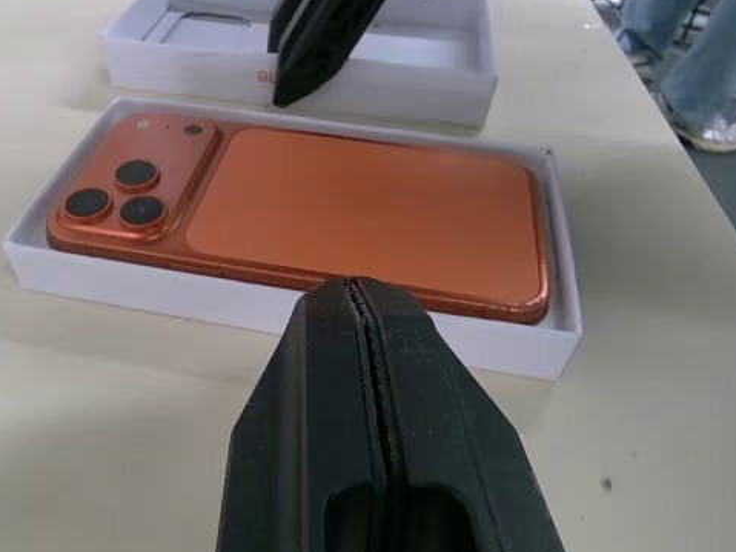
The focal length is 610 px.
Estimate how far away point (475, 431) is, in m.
0.063
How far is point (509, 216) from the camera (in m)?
0.187
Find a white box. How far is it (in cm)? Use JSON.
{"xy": [540, 349], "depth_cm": 15.9}
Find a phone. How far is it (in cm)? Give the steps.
Location: (222, 199)
Edges: (81, 172), (544, 244)
Size in pixels = sqrt((544 - 81)**2 + (244 - 172)**2) = 469 px
Physical size ~ 14.4 cm
Depth = focal length * physical size / size in pixels = 610 * 14.4 / 469 = 18.7 cm
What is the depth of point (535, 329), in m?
0.157
